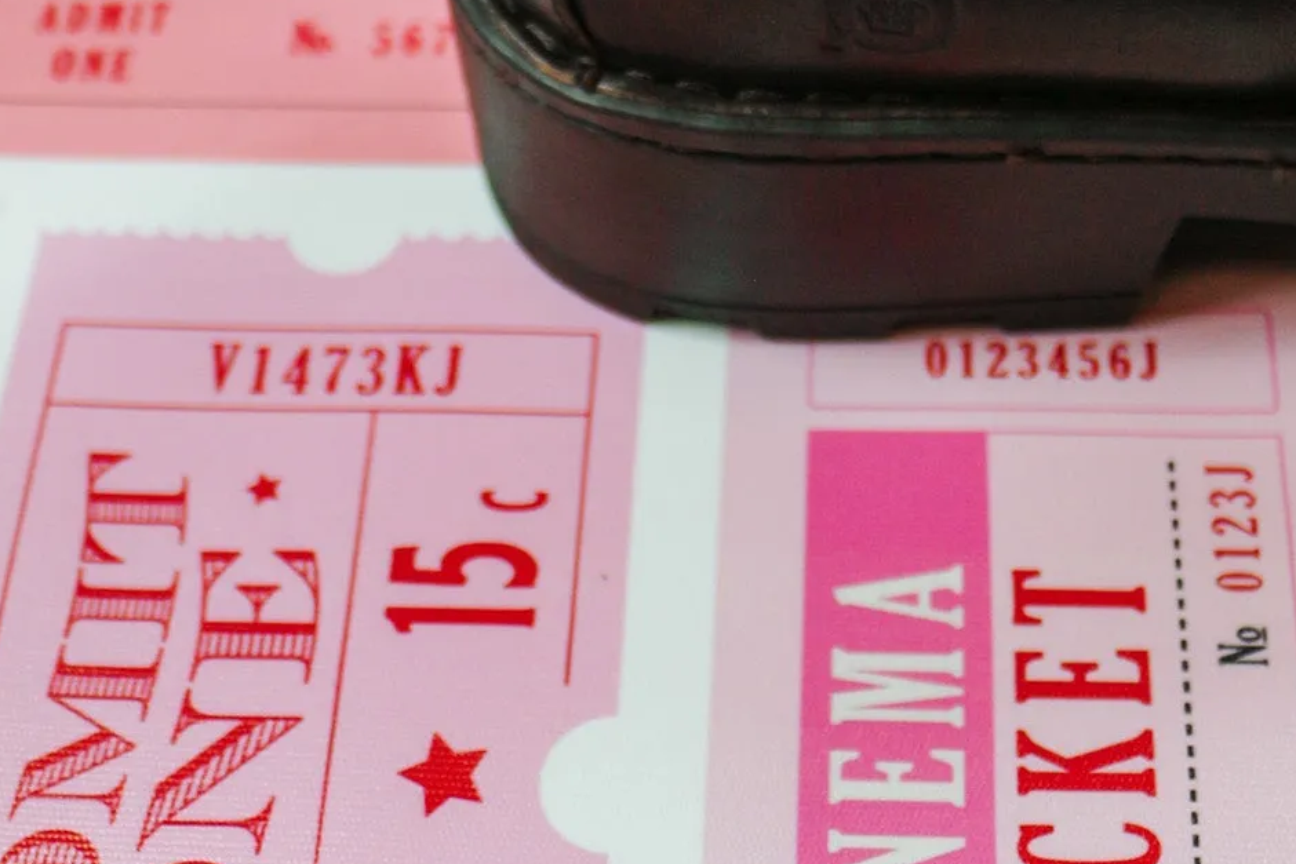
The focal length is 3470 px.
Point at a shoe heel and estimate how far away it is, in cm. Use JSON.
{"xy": [787, 196], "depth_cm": 34.8}
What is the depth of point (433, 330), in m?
0.365
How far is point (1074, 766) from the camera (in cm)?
33.5
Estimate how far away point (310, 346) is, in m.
0.364
